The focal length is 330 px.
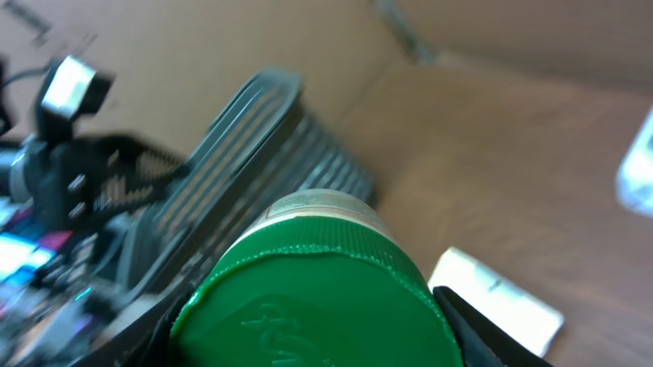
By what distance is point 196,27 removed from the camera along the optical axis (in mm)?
722

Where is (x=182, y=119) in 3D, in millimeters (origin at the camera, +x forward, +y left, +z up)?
(791, 339, 150)

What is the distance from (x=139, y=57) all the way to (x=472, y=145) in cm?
69.9

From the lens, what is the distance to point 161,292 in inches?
18.76

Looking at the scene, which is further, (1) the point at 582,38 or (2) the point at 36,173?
(1) the point at 582,38

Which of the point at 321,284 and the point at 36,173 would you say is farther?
the point at 36,173

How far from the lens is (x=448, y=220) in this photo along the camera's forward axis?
510 millimetres

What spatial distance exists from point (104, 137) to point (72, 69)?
7.3 cm

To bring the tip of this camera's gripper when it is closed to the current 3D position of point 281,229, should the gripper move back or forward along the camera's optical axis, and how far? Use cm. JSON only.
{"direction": "back", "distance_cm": 1.7}

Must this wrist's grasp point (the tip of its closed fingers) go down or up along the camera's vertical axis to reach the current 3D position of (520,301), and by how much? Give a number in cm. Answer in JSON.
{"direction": "down", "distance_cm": 9.5}

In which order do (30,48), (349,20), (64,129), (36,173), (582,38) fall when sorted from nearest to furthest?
(36,173), (64,129), (582,38), (30,48), (349,20)

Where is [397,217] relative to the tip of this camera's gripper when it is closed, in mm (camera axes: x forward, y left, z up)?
(488, -130, -28)

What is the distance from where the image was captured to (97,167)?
0.832 ft

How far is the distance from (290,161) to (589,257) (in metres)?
0.38

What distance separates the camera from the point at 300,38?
2.654ft

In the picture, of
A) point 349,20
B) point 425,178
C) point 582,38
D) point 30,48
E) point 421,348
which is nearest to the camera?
point 421,348

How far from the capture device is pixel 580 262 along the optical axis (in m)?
0.36

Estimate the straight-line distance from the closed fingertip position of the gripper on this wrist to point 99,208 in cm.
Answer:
24.3

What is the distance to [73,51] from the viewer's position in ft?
2.18

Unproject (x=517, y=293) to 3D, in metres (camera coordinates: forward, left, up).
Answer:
(0.366, -0.217, -0.124)

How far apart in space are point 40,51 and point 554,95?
93.5cm

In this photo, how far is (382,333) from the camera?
0.213ft

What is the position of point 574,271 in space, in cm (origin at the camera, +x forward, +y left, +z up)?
(36.3, -27.9, -9.9)

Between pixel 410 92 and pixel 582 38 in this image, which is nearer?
pixel 582 38

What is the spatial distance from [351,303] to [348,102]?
90.6 centimetres

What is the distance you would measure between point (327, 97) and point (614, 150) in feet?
2.11

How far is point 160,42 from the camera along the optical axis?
2.333 feet
